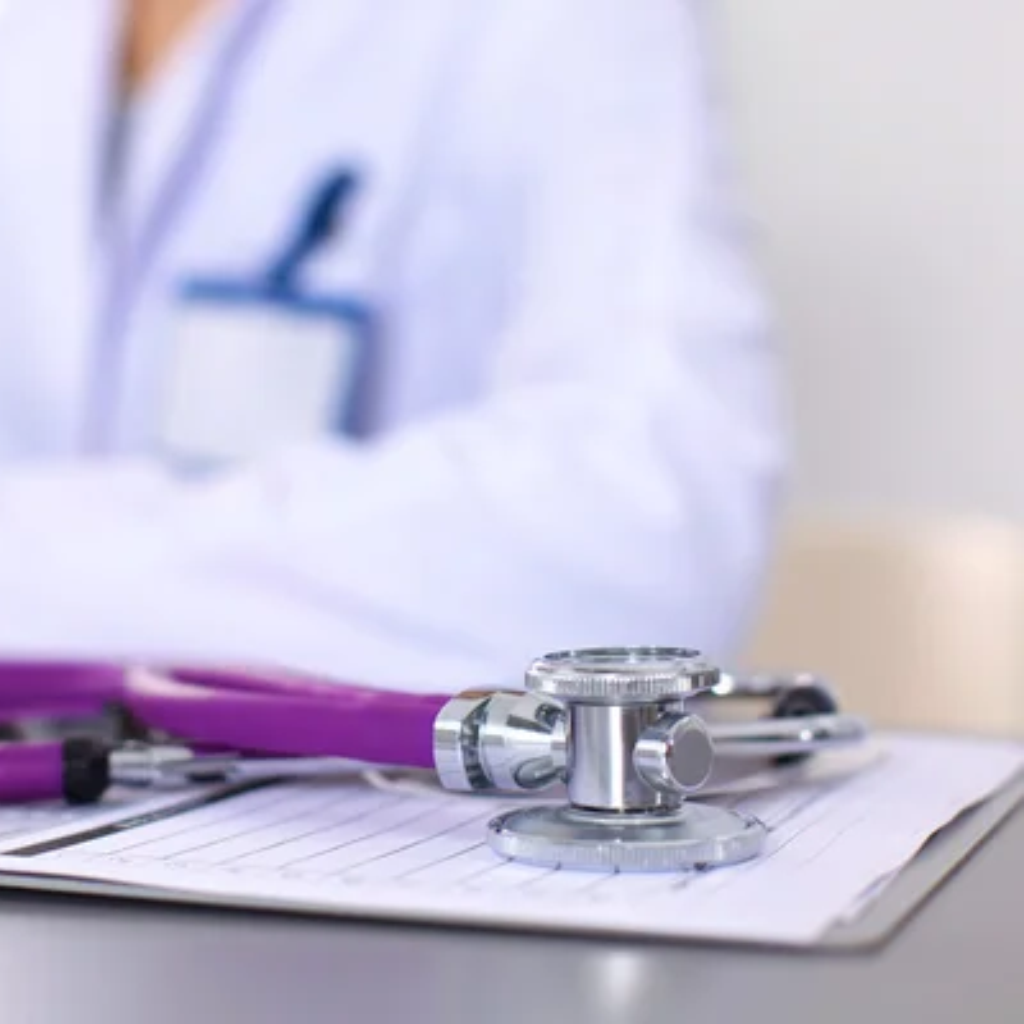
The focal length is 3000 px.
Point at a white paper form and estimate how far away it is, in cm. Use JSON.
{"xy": [500, 892], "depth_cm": 53.5}
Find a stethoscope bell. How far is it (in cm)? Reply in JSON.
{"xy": [600, 764], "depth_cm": 54.8}
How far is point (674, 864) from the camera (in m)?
0.544
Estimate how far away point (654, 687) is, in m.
0.542
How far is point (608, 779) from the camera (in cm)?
54.9
